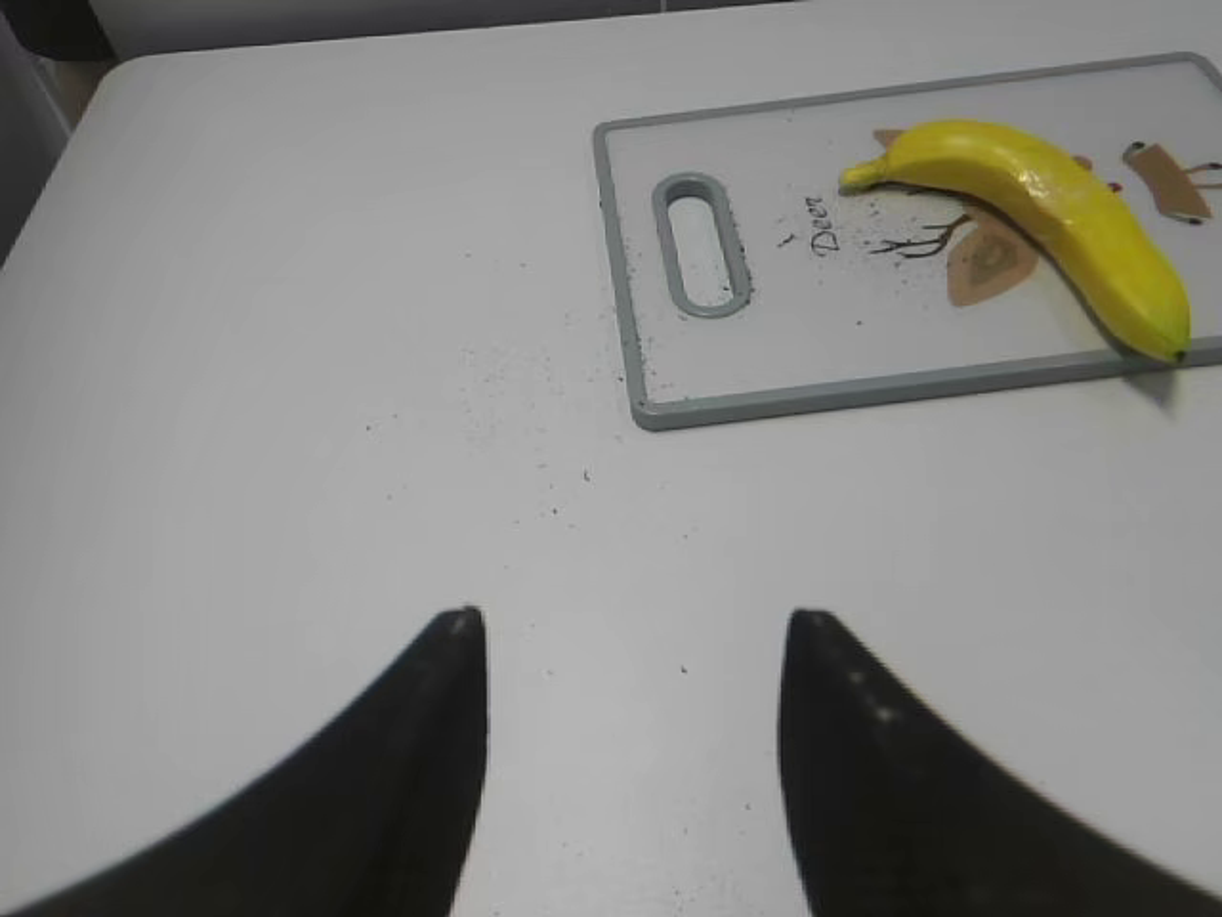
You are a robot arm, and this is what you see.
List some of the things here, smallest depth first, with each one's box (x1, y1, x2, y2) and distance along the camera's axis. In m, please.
yellow banana: [840, 120, 1190, 363]; 0.435 m
white cutting board: [596, 55, 1222, 430]; 0.450 m

